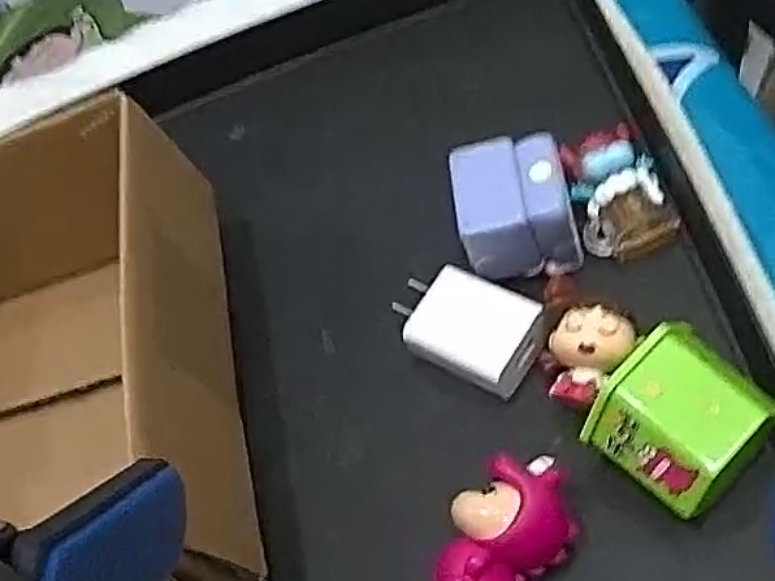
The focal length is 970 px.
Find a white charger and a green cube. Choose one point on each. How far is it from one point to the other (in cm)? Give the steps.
White charger: pixel (472, 330), depth ≈ 38.3 cm
Green cube: pixel (678, 421), depth ≈ 31.4 cm
Difference across the image ≈ 7.3 cm
Depth difference = 38.3 - 31.4 = 6.9 cm
Total distance = sqrt(difference across the image^2 + depth difference^2) = sqrt(7.3^2 + 6.9^2) = 10.0 cm
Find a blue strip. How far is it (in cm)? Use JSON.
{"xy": [749, 213], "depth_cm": 39.9}
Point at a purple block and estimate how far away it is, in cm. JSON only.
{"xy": [509, 207], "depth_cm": 38.2}
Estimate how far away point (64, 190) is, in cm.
42.0
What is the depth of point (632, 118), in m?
0.446
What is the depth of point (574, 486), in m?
0.358
